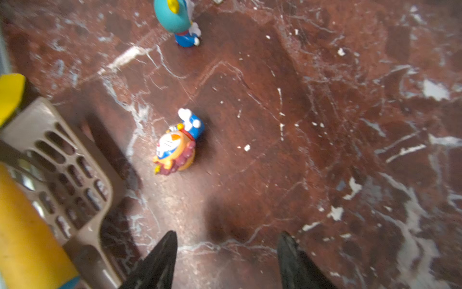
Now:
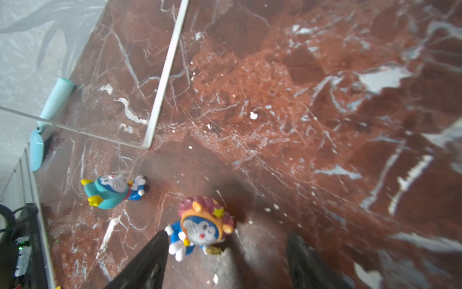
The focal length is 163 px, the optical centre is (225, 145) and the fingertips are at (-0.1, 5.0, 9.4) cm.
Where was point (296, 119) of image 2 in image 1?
[370, 78]
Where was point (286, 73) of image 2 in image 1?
[385, 39]
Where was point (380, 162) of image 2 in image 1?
[400, 135]
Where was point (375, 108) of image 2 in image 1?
[418, 105]
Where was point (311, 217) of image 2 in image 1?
[341, 143]
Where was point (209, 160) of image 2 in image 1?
[282, 60]
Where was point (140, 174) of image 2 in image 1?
[197, 23]
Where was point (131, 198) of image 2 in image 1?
[181, 39]
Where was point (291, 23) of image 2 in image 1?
[413, 2]
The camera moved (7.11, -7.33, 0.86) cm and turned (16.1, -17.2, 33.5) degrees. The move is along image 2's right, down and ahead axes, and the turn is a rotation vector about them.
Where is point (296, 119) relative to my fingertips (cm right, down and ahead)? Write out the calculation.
Same point in image 1: (370, 78)
Lens distortion: small
Corrected for the turn = (370, 78) rotated by (-16.1, 17.2, -33.5) degrees = (383, 22)
Shift in y = 22 - 119 = -97 px
Pixels from centre = 22 - 145 = -123 px
Depth = (focal length * move down - pixels from centre * move ahead) / shift = (163 * (-7.33) - (-123) * 0.86) / (-97) = (-1194.79 - (-105.78)) / (-97) = -1089.01 / (-97) = 11.2 cm
Right of the camera ≈ 4.9 cm
Down from the camera ≈ -1.6 cm
Offset = (right, down, depth) - fingertips = (4.9, -1.6, 11.2) - (-0.1, 5.0, 9.4) = (5.0, -6.6, 1.8) cm
Would the fingertips close on that exact spot? no
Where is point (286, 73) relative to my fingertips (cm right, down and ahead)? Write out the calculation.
Same point in image 1: (385, 39)
Lens distortion: small
Corrected for the turn = (385, 39) rotated by (-16.1, 17.2, -33.5) degrees = (364, -12)
Shift in y = -12 - 73 = -85 px
Pixels from centre = -12 - 145 = -157 px
Depth = (focal length * move down - pixels from centre * move ahead) / shift = (163 * (-7.33) - (-157) * 0.86) / (-85) = (-1194.79 - (-135.02)) / (-85) = -1059.77 / (-85) = 12.5 cm
Right of the camera ≈ 4.7 cm
Down from the camera ≈ -5.2 cm
Offset = (right, down, depth) - fingertips = (4.7, -5.2, 12.5) - (-0.1, 5.0, 9.4) = (4.8, -10.2, 3.1) cm
Would the fingertips close on that exact spot? no
